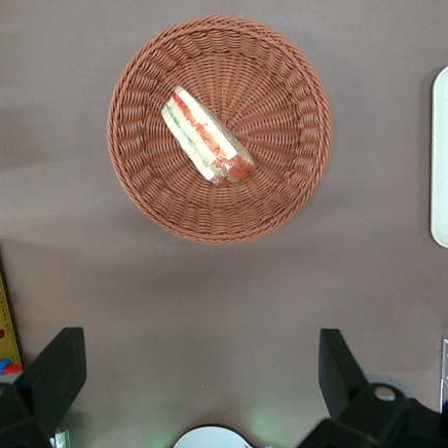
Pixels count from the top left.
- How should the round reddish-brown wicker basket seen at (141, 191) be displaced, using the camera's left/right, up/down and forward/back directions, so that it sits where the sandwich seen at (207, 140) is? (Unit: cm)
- right by 9.6 cm, up by 5.8 cm, back by 7.9 cm
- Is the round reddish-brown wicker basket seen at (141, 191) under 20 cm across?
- no
